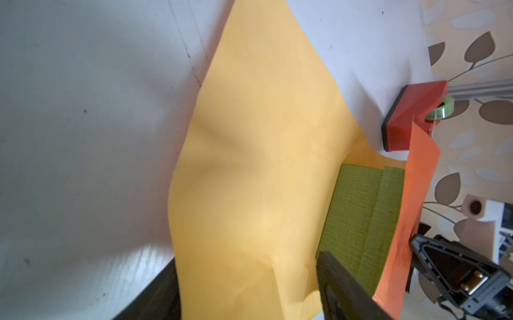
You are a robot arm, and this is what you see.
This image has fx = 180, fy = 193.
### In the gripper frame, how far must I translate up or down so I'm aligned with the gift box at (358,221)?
6.8 centimeters down.

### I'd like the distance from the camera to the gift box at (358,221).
~21.1 centimeters.

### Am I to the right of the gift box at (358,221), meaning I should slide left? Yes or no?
No.

